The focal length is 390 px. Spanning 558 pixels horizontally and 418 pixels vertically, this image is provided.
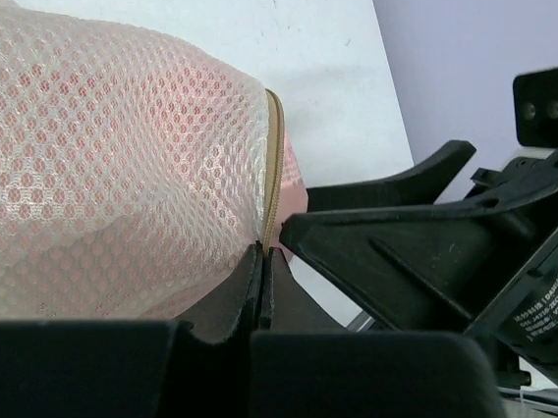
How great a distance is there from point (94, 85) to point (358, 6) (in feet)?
1.742

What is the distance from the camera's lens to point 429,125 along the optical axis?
65.7 centimetres

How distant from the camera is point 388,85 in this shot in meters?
0.611

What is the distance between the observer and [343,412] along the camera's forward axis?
29 millimetres

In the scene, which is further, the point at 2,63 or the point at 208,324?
the point at 2,63

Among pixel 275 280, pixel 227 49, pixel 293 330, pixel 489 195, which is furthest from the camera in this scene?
pixel 227 49

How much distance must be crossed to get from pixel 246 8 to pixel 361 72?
22.3 cm

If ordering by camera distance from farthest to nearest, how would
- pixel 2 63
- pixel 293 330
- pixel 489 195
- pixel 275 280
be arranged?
pixel 489 195 → pixel 2 63 → pixel 275 280 → pixel 293 330

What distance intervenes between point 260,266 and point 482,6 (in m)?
0.627

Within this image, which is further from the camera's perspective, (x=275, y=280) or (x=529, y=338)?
(x=529, y=338)

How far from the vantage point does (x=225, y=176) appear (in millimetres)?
151

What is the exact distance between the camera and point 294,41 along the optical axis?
0.437 m

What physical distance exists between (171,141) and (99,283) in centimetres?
6.0

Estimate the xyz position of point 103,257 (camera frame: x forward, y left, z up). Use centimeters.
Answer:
(14.0, 6.4, -1.8)

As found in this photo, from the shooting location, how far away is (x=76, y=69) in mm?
139

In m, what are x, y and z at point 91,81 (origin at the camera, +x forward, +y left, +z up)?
(0.141, 0.069, 0.047)

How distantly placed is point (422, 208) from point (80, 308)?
0.134 meters

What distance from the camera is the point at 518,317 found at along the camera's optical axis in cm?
17.4

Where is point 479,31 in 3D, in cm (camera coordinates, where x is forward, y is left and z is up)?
(57.2, -30.4, 26.8)

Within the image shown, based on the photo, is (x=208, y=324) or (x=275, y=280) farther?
(x=275, y=280)

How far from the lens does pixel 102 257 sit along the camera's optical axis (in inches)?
5.51

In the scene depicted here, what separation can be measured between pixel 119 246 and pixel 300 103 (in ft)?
1.073

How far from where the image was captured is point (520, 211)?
0.476 feet
